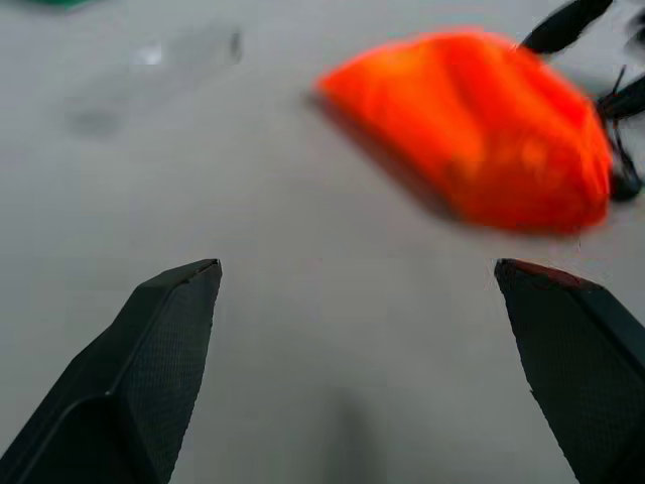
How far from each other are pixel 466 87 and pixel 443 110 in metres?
0.019

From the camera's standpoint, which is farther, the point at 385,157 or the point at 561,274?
the point at 385,157

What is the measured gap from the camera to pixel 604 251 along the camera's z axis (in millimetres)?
191

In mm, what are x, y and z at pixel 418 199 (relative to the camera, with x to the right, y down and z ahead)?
(47, -21, 196)

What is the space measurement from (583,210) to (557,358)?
0.150m

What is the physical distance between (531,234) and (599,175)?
43mm

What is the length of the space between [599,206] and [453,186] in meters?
0.072

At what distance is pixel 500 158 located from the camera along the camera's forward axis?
0.194 m

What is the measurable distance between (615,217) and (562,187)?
0.149ft

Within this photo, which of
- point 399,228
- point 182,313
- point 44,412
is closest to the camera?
point 44,412

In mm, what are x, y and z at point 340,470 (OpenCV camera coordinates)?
(5, 64, 111)

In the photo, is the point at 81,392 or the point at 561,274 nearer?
the point at 81,392

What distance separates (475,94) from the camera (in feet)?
0.698

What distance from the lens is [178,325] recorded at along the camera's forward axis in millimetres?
74

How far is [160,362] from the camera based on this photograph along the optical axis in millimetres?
66

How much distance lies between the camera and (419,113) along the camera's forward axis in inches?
8.42

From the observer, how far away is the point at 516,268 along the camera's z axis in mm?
93

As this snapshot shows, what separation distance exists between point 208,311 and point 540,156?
172 millimetres

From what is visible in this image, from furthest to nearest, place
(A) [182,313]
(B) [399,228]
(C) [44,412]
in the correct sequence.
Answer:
(B) [399,228], (A) [182,313], (C) [44,412]

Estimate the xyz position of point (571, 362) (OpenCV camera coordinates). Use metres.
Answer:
(0.045, 0.022, 0.071)

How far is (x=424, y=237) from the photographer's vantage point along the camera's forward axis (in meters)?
0.179

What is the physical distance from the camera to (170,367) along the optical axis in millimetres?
69

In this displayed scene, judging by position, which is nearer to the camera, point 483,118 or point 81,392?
point 81,392
